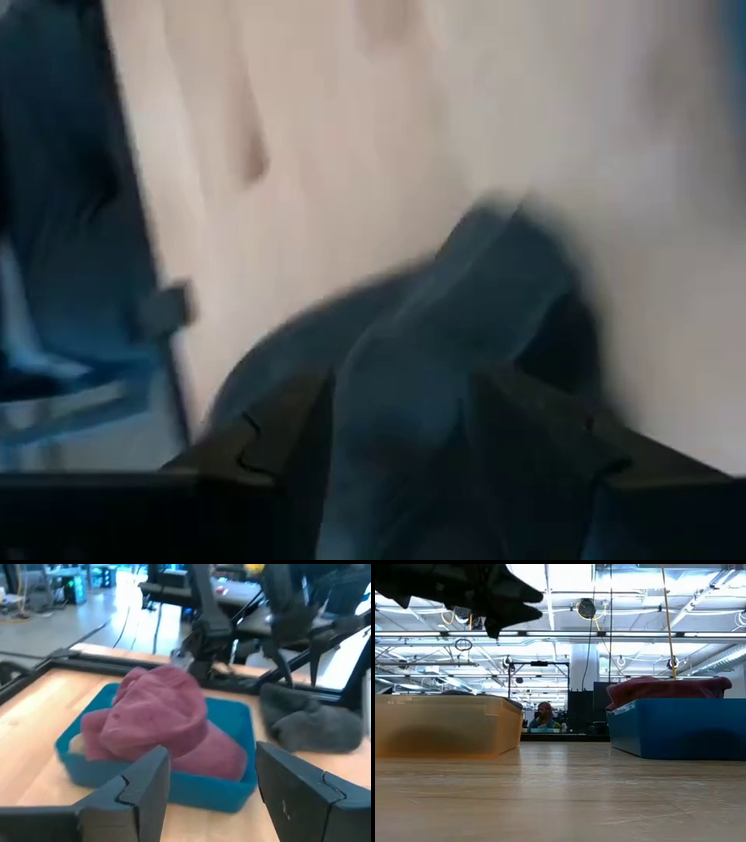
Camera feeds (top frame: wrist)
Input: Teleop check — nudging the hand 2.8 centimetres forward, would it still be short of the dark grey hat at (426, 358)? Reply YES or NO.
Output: YES
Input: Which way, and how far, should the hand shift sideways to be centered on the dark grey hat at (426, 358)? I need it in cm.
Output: 1.5 centimetres to the right, roughly.
